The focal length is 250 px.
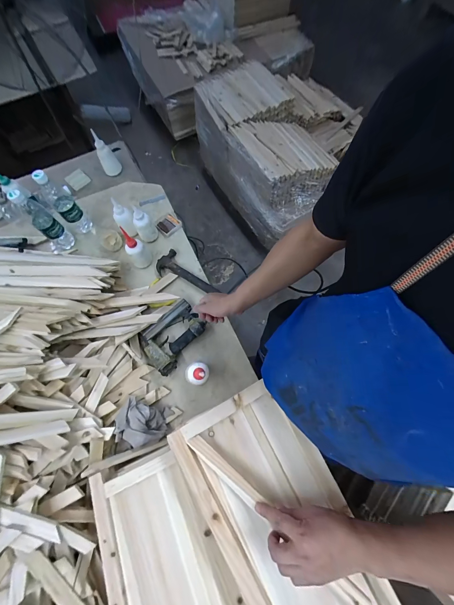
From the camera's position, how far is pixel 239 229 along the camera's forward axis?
5.515ft

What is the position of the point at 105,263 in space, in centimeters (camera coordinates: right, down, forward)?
(-36.9, -11.8, 75.0)

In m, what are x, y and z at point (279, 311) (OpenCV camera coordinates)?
(0.137, 0.023, 0.650)

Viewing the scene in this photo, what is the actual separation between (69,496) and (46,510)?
0.153ft

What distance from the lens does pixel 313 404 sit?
373mm

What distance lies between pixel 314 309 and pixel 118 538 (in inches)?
23.61

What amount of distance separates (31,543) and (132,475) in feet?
0.650

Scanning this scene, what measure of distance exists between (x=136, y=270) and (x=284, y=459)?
66.7 cm

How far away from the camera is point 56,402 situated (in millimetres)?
597

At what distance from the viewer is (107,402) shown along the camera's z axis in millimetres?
638

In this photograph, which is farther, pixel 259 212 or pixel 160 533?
pixel 259 212

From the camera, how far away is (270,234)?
1.323 m

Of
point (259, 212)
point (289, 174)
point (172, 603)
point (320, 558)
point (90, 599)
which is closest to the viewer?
point (320, 558)

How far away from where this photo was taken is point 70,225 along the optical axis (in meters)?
0.846

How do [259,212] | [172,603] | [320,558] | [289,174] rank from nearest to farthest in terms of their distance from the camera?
[320,558], [172,603], [289,174], [259,212]

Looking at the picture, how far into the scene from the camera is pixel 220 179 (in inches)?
60.38

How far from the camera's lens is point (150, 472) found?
538 mm

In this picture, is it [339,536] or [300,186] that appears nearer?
[339,536]

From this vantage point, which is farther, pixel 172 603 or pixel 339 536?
pixel 172 603

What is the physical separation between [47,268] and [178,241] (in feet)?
1.292

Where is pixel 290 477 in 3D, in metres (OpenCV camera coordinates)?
(0.121, 0.331, 0.468)

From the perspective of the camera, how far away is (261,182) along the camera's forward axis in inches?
45.80

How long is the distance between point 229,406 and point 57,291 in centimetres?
55.9
